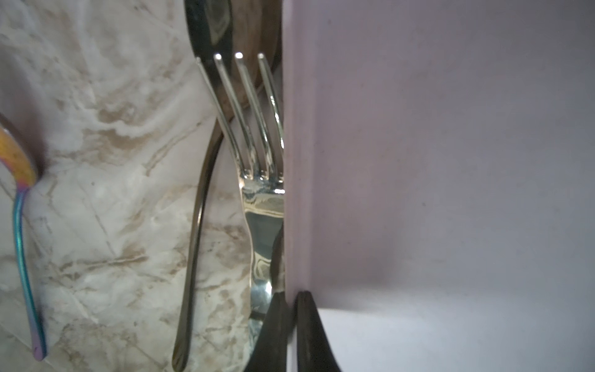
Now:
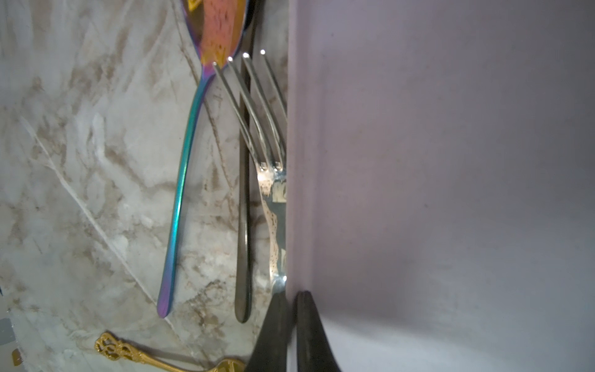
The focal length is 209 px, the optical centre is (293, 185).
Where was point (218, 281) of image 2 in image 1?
[67, 325]
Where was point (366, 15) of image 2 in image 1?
[70, 140]
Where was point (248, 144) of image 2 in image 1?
moved
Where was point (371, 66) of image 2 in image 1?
[84, 173]
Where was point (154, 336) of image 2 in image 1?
out of view
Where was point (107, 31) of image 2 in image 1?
out of view
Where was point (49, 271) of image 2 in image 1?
out of view
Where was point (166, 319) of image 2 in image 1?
[46, 361]
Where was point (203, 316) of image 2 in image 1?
[69, 353]
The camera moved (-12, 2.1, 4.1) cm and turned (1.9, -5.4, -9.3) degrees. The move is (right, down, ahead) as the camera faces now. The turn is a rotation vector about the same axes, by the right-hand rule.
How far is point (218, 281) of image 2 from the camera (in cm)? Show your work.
Match in image 1: (67, 325)
Lens distortion: small, but non-square pixels can throw off triangulation
Estimated depth ≈ 12.4 cm
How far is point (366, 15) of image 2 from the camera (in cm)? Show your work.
Match in image 1: (70, 140)
Lens distortion: small, but non-square pixels can throw off triangulation
Estimated depth ≈ 7.2 cm
